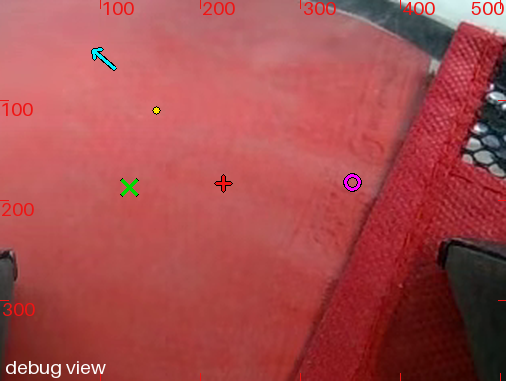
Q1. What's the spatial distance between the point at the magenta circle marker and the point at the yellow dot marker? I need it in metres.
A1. around 0.046 m

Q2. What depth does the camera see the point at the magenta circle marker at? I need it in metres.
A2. around 0.128 m

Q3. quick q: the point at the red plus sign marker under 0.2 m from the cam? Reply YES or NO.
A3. YES

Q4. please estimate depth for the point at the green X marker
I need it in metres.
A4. around 0.124 m

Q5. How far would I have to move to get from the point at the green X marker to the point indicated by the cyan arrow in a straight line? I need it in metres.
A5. around 0.050 m

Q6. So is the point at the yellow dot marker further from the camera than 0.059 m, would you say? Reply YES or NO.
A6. YES

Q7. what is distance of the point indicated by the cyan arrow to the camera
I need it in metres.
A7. around 0.157 m

